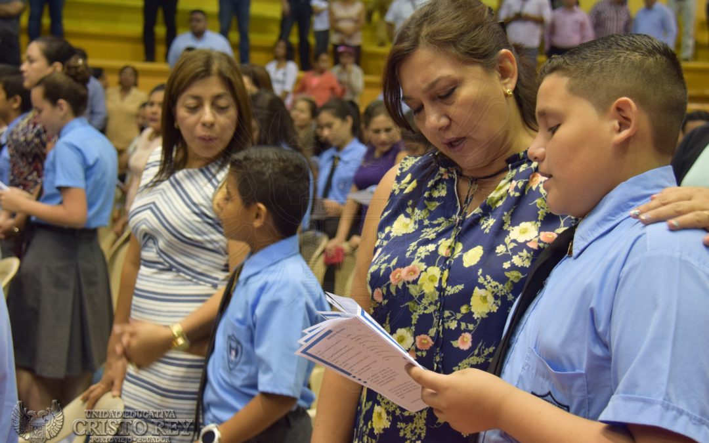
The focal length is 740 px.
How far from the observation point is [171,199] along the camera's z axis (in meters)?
1.69

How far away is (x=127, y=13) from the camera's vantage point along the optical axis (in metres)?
8.26

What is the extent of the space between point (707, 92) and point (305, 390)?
8.53 m

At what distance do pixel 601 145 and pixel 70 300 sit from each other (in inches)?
89.3

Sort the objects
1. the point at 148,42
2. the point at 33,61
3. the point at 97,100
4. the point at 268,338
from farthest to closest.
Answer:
the point at 148,42 > the point at 97,100 > the point at 33,61 > the point at 268,338

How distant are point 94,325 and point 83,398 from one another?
89 cm

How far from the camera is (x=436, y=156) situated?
1.14 metres

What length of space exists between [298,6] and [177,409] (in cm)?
675

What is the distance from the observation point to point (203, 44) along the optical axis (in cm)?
657

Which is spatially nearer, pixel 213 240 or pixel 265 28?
pixel 213 240

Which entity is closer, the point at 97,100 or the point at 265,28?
the point at 97,100

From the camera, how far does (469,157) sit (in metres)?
1.04

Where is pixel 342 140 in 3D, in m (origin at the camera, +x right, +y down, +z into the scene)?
(-0.02, -0.13, 1.19)

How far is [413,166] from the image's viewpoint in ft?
3.86

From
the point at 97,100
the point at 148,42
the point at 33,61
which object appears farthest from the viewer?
the point at 148,42

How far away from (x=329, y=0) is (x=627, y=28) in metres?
3.24

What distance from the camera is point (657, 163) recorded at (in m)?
0.84

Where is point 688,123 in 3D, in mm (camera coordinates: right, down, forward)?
(1520, -448, 3385)

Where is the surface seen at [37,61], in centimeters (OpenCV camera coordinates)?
(-131, -66, 307)

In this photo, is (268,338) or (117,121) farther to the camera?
(117,121)

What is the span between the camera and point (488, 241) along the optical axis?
3.27 feet

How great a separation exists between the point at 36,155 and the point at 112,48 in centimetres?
551

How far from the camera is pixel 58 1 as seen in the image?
273 inches
